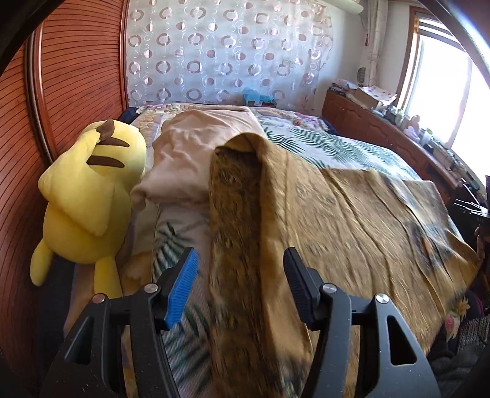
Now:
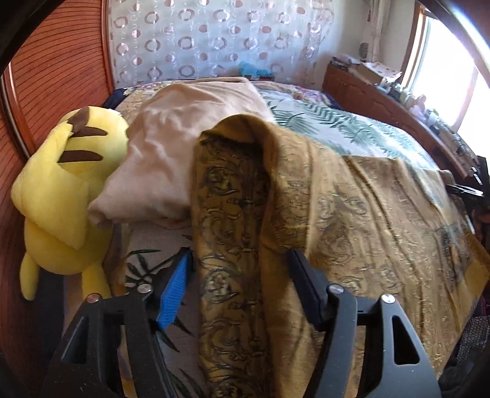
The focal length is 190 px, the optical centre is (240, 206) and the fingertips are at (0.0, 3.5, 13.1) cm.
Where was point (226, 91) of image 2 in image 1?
[232, 119]
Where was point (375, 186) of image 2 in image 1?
[346, 189]
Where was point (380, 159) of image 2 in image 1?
[354, 170]
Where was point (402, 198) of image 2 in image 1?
[373, 199]
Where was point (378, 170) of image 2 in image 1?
[351, 178]
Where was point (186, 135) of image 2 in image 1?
[205, 148]
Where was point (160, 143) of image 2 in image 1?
[186, 152]
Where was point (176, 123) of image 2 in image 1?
[197, 140]
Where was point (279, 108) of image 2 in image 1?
[273, 133]
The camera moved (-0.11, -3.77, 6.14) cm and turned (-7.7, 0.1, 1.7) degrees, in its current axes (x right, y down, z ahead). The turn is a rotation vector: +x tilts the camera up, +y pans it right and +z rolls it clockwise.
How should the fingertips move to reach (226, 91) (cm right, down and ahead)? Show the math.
In image 1: (232, 119)
Lens distortion: too large to triangulate
Depth: about 19.5 cm
Right of the camera: about -1.7 cm
Down from the camera: about -13.6 cm
From the fingertips = (right, down, depth) - fingertips = (-1.7, -13.6, 19.5) - (0.0, 3.5, 13.1) = (-1.7, -17.1, 6.4) cm
Between the fingers? no
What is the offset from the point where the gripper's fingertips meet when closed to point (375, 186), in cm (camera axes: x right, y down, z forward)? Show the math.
In image 1: (346, 189)
Lens distortion: too large to triangulate
Depth: about 16.7 cm
Right of the camera: about 14.6 cm
Down from the camera: about -2.2 cm
From the fingertips = (right, down, depth) - fingertips = (14.6, -2.2, 16.7) - (0.0, 3.5, 13.1) = (14.6, -5.7, 3.6) cm
Between the fingers? no
